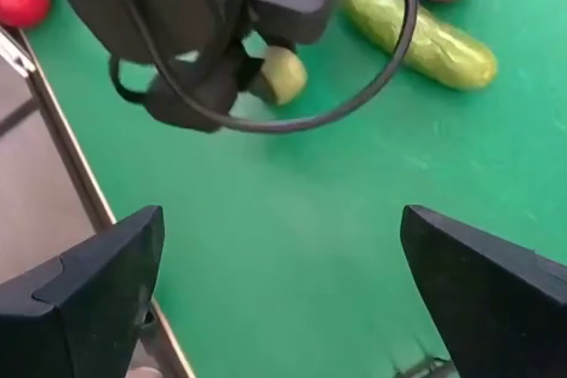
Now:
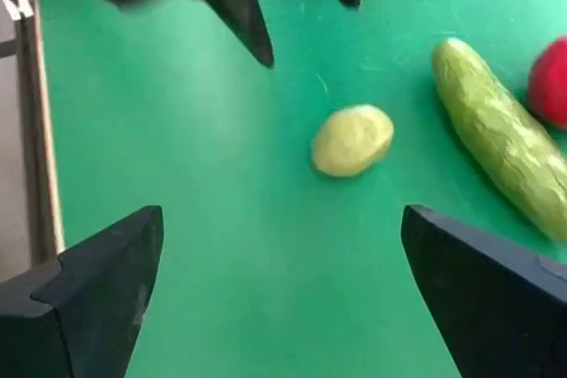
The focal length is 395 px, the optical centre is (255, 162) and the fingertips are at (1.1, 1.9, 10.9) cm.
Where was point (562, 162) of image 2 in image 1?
[435, 26]
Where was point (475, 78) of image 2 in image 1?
out of view
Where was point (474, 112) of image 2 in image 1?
[364, 13]
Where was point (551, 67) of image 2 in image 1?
out of view
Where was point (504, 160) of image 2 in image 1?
[395, 41]
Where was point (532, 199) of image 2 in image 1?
[422, 61]
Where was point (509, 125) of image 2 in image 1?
[391, 13]
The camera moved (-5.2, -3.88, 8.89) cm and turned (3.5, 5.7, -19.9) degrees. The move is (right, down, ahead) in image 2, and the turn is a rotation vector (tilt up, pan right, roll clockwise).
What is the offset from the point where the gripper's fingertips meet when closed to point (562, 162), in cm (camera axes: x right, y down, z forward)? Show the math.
Match in image 1: (435, 26)
Lens distortion: small
With the camera's turn undone = (435, 26) rotated by (-3.5, -5.7, 19.9) degrees = (417, 116)
Disparity in x = 417 - 562 = -145 px
Pixels from centre = 417 - 255 = 162 px
Depth = (focal length * move right - pixels from centre * move ahead) / disparity = (395 * (-5.2) - 162 * 8.89) / (-145) = (-2054 - 1440.18) / (-145) = -3494.18 / (-145) = 24.1 cm
Right of the camera ≈ 19.0 cm
Down from the camera ≈ 0.0 cm
Offset = (right, down, depth) - fingertips = (19.0, 0.0, 24.1) - (1.1, 1.9, 10.9) = (17.9, -1.9, 13.2) cm
Is that point where the fingertips would close? no
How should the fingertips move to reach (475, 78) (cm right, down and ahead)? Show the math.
Match in image 1: out of view, so can't triangulate
Depth ≈ 26.7 cm
Right of the camera ≈ 15.0 cm
Down from the camera ≈ -5.8 cm
Offset = (right, down, depth) - fingertips = (15.0, -5.8, 26.7) - (1.1, 1.9, 10.9) = (13.9, -7.7, 15.8) cm
Is that point where the fingertips would close? no
